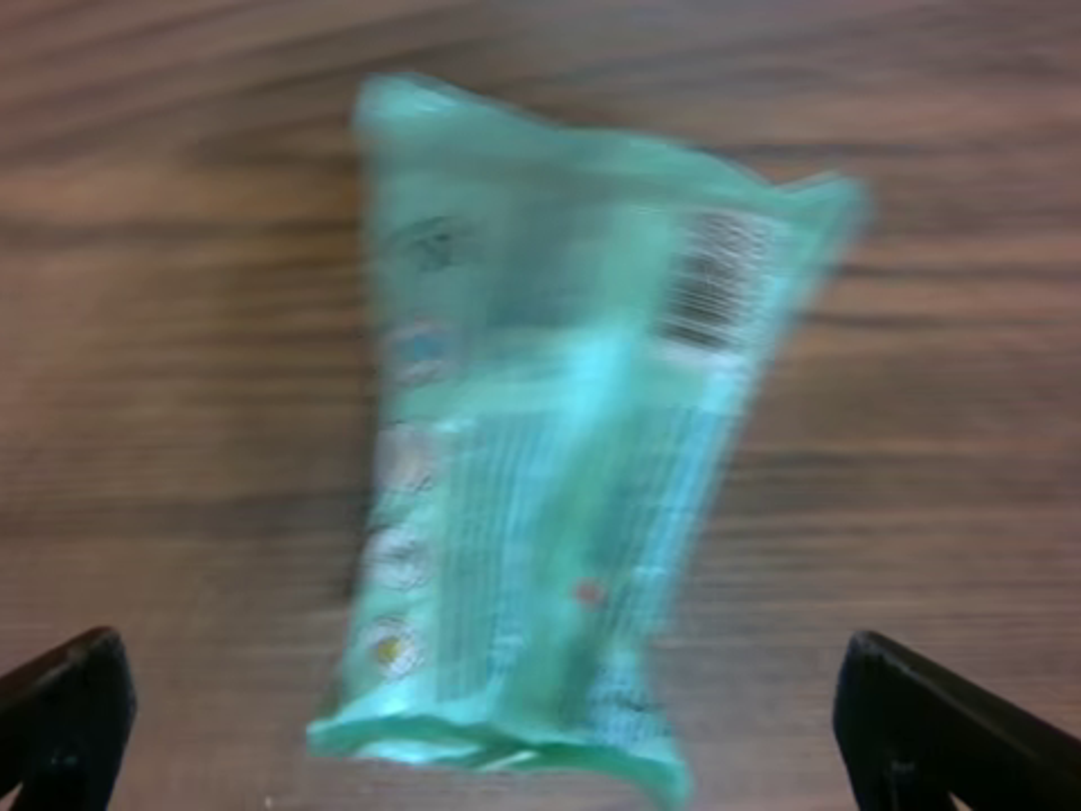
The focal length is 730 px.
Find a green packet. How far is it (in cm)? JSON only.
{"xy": [600, 269], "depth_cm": 12.2}
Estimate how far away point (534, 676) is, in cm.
13.5
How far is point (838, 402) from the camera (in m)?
0.149
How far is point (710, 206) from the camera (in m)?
0.121
